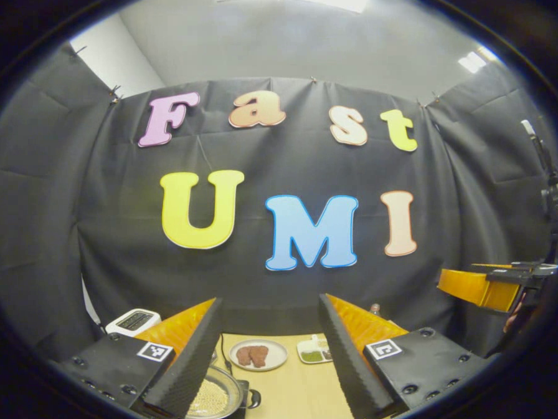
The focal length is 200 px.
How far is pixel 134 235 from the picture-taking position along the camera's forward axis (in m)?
0.721

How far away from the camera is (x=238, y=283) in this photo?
0.748 meters

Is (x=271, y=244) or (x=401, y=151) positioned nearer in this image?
(x=271, y=244)

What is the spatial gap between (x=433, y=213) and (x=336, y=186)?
0.599m

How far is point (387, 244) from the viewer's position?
2.674 ft

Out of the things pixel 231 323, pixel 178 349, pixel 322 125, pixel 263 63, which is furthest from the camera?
pixel 263 63

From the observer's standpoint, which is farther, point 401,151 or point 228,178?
point 401,151

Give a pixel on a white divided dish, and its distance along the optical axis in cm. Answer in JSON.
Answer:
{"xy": [314, 350], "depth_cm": 59.1}

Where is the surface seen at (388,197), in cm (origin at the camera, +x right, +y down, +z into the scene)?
(52.4, -6.7, 85.0)

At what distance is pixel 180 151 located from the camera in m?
0.804

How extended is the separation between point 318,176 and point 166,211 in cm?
67.6

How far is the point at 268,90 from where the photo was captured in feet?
2.902

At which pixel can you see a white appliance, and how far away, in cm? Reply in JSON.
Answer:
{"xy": [134, 320], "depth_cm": 48.2}

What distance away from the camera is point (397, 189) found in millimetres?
862

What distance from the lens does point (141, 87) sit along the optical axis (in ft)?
5.110

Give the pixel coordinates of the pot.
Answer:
[218,397]

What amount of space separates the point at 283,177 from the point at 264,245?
327 millimetres

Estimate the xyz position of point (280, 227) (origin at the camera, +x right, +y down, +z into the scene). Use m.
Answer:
(0.007, 0.084, 0.797)

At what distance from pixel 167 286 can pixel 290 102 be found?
1.152m

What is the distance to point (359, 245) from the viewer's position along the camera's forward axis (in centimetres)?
80.7
